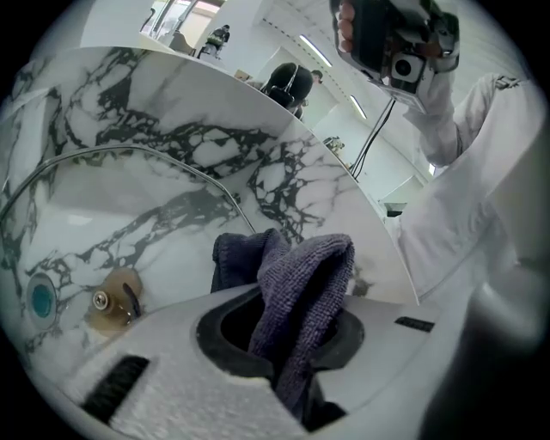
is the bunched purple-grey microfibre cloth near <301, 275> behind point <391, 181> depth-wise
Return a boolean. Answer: False
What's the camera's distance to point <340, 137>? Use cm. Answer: 286.8 centimetres
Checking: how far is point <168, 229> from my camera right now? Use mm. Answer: 134 millimetres
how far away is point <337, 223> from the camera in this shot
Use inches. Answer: 3.4 inches
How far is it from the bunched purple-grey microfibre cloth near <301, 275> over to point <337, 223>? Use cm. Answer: 4.5 centimetres
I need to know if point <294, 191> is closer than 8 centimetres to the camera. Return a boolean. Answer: False
